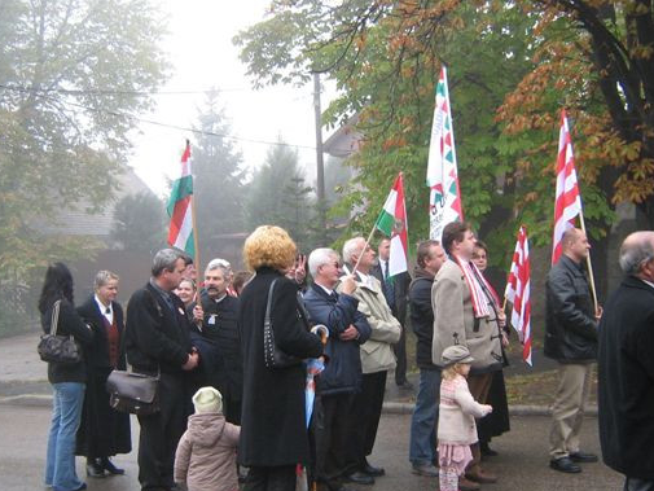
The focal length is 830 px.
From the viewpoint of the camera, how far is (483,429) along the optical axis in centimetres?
728

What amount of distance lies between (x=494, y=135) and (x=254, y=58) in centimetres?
785

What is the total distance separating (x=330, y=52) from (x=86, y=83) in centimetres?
1843

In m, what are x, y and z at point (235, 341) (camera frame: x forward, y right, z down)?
(6.99, -0.78, 0.81)

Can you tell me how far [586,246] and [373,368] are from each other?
204 centimetres

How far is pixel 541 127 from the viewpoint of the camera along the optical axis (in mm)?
11346

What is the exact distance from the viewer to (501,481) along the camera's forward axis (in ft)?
21.8

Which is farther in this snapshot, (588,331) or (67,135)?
(67,135)

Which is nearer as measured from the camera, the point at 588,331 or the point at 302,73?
the point at 588,331

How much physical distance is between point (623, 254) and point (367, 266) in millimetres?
2663

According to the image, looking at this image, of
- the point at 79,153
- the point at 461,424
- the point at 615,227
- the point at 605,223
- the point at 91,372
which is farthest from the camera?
the point at 79,153

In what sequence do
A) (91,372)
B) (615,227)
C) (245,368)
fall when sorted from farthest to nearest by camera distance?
(615,227), (91,372), (245,368)

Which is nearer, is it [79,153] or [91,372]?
[91,372]

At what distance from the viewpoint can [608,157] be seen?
1021cm

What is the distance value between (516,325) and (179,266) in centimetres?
412

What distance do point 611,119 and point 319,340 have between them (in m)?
7.36

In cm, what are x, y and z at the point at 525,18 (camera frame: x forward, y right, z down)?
(1336, 317, -362)

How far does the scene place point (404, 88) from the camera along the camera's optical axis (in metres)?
14.1

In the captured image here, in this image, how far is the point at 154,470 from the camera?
649 cm

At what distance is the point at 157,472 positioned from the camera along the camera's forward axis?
649 cm

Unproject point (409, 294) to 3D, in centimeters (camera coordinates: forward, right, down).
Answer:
(732, 73, 44)

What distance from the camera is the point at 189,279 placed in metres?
7.25

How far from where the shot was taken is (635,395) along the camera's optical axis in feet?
13.9
